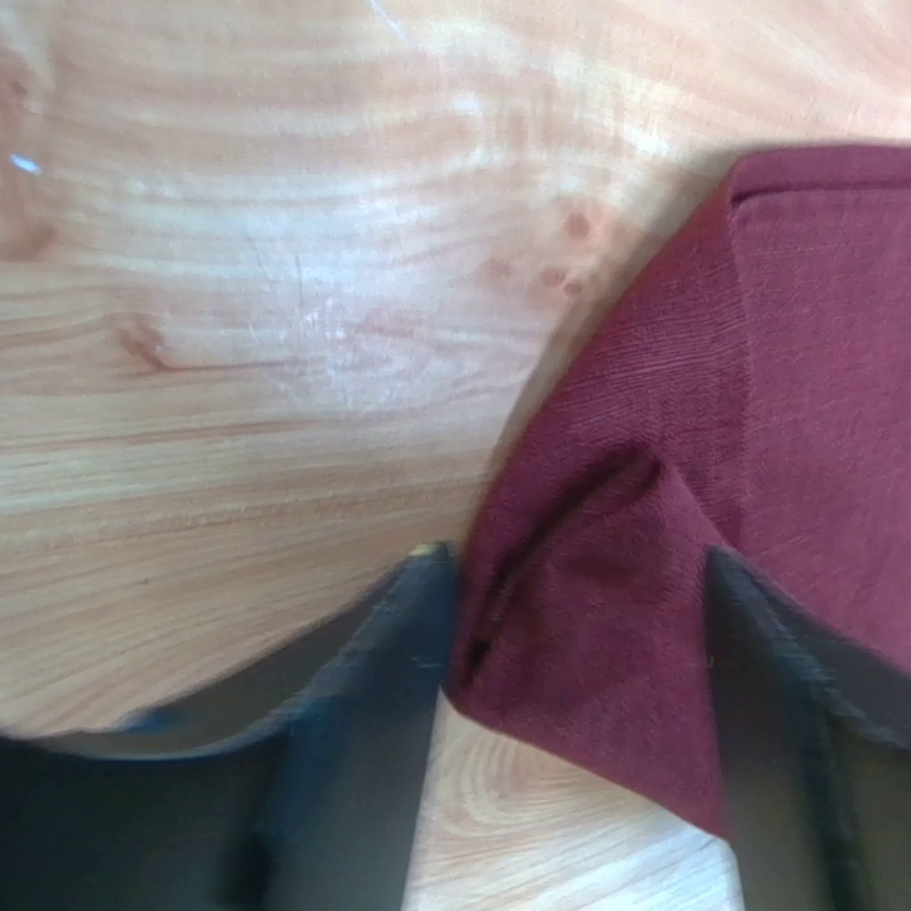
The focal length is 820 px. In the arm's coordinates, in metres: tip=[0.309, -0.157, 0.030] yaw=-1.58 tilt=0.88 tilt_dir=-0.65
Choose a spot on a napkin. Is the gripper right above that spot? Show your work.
Napkin: pixel (596, 571)
Going straight down, the gripper lands at: (524, 542)
Gap right in the image ≈ 0.016 m
Gap up in the image ≈ -0.009 m
Image right, in the arm's axes = (cos(yaw), sin(yaw)) = (cos(-1.58), sin(-1.58)) = (-0.009, -1.000)
Image up, in the arm's axes = (-sin(yaw), cos(yaw)) = (1.000, -0.009)
Move = gap right · image right + gap up · image up = 0.016 · (-0.009, -1.000) + (-0.009) · (1.000, -0.009) = (-0.009, -0.016) m
Goal = tip + move = (0.309, -0.157) + (-0.009, -0.016) = (0.300, -0.173) m
Length of the move = √((-0.009)² + (-0.016)²) = 0.018 m
Lined up (within 0.02 m)? 0.018 < 0.02, so yes
